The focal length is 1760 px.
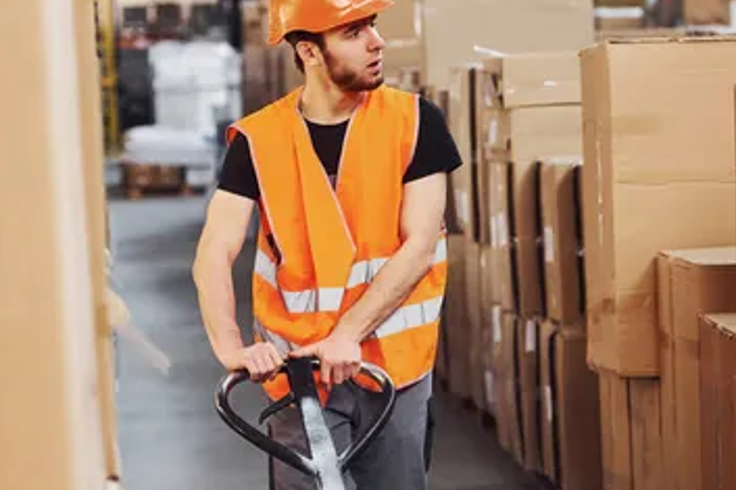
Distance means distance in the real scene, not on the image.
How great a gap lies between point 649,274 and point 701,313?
455 mm

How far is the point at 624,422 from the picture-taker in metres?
5.23

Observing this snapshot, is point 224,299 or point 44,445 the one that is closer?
point 44,445

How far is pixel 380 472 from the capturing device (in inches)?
145

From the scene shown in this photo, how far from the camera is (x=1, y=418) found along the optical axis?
133 centimetres

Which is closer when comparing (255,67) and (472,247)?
(472,247)

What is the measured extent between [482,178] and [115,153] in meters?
19.7

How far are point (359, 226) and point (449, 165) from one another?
233 millimetres

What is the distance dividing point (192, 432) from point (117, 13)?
19942 mm

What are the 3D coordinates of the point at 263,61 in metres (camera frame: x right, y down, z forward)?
(-1.04, -1.82, 17.55)

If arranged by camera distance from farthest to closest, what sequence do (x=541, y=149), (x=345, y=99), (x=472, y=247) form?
(x=472, y=247) → (x=541, y=149) → (x=345, y=99)

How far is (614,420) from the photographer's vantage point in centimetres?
529

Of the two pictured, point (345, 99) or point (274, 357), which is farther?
point (345, 99)

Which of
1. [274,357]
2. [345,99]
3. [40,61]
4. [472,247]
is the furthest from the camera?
[472,247]

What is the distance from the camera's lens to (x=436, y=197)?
372 cm

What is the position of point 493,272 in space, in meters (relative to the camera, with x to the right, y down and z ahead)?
(0.49, 0.11, 6.92)

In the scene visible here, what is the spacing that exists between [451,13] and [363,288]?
14.4 ft

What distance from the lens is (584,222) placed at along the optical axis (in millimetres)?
5179

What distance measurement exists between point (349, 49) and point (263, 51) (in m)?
14.2

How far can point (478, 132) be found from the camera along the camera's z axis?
6.96 metres

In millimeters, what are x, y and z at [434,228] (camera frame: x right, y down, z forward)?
(140, -35, 3694)

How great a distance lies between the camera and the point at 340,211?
12.1 feet

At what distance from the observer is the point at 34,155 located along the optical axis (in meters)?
1.31
